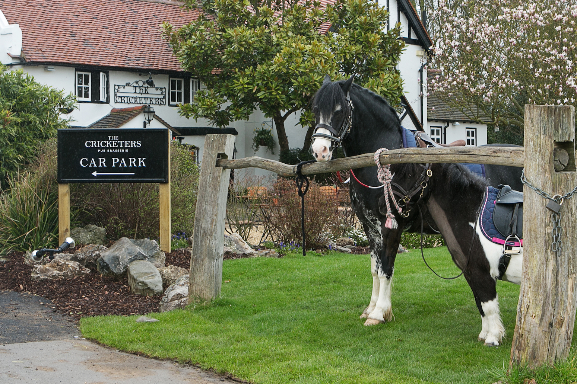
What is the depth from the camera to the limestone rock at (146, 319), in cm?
628.1
